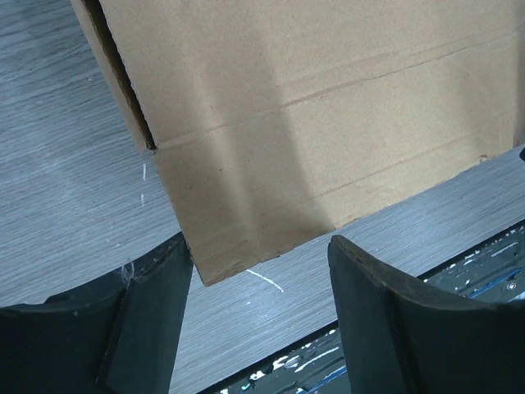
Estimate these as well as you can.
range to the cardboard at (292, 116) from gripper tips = 0.06m
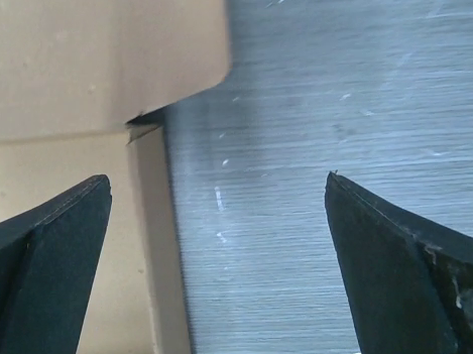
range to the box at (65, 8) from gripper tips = 0.17m
